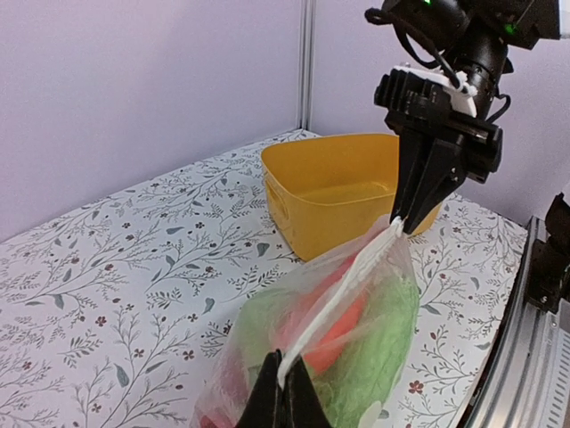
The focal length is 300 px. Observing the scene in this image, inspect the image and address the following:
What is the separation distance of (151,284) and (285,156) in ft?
1.013

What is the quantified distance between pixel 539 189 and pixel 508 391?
1.671 feet

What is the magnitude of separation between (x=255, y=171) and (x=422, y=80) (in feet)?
1.804

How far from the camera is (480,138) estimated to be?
187mm

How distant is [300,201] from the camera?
14.54 inches

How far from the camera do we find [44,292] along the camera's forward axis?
1.187 feet

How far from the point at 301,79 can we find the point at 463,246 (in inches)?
26.53

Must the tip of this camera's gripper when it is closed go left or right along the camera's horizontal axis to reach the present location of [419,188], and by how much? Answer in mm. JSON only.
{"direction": "right", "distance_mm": 104}

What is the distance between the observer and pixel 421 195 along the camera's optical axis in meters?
0.215

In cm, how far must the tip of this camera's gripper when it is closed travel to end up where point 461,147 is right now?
19.1

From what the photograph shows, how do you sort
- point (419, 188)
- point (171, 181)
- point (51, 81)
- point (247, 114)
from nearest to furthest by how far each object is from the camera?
point (419, 188) < point (51, 81) < point (171, 181) < point (247, 114)

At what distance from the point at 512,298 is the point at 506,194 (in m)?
0.335

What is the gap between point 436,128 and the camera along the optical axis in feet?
0.670

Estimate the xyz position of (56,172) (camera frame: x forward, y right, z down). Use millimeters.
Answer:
(496, -457, -76)

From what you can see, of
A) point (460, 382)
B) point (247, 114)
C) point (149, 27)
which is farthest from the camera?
point (247, 114)

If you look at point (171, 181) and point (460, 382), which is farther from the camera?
point (171, 181)

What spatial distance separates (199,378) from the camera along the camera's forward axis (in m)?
0.289

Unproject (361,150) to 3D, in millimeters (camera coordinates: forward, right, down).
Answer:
(589, 158, -120)

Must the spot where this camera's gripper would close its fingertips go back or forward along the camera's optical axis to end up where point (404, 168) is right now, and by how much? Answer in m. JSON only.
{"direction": "forward", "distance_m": 0.131}

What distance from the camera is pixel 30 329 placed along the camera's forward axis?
0.993 feet

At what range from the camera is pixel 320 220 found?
37.8 centimetres

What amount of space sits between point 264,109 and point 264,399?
841 mm

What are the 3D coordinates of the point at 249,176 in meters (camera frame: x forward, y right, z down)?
(0.665, -0.072, -0.075)

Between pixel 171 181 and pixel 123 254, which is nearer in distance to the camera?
pixel 123 254

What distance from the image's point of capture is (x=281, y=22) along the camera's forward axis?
0.738 meters

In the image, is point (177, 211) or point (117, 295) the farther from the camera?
point (177, 211)

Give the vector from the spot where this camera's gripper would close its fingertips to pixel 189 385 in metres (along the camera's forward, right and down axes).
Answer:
(0.187, -0.101, 0.138)
